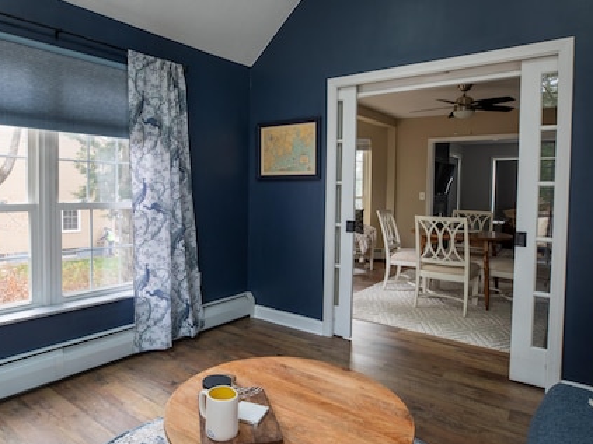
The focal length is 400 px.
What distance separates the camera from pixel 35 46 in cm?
228

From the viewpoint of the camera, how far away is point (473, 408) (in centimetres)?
248

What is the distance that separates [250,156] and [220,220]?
0.73 m

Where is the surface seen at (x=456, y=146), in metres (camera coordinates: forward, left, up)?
(9.48, -3.52, 1.71)

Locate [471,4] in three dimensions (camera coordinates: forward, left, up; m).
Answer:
(2.81, -1.16, 1.46)

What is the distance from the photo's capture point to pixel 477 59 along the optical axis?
281 cm

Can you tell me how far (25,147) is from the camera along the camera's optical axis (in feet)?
7.90

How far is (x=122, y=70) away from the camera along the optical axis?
277cm

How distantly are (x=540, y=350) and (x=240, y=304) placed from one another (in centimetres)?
235

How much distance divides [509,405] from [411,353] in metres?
0.78

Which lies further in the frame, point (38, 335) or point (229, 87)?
point (229, 87)

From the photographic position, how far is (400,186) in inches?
294

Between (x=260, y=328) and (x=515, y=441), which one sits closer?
(x=515, y=441)

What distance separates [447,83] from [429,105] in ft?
11.6

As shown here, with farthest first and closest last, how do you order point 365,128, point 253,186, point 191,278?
point 365,128, point 253,186, point 191,278

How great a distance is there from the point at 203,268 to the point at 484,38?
2.73 metres

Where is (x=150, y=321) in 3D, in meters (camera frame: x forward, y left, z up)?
(2.97, 1.11, -0.75)

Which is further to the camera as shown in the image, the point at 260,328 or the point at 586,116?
the point at 260,328

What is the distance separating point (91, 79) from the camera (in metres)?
2.59

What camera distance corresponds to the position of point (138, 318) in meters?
2.90

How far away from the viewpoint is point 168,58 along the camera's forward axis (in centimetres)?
312

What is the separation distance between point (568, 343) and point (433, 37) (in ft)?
7.13

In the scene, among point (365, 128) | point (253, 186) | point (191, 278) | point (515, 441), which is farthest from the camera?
point (365, 128)
